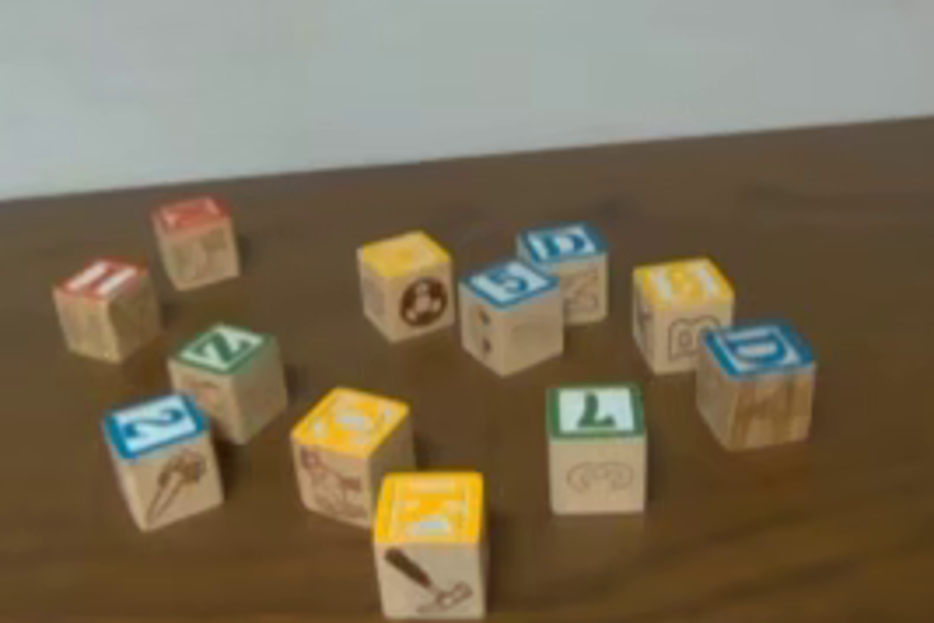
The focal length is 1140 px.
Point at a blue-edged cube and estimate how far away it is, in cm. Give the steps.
Location: (757, 358)
Edge pixels: (755, 323), (755, 446)
Size in the image = 446 − 323 = 123 px
Physical size ≈ 4.2 cm
Distance from the camera = focal length × physical size ÷ size in the image = 1140 × 4.2 ÷ 123 = 38.9 cm
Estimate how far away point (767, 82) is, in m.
0.612
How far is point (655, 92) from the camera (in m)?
0.612
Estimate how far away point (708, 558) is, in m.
0.343
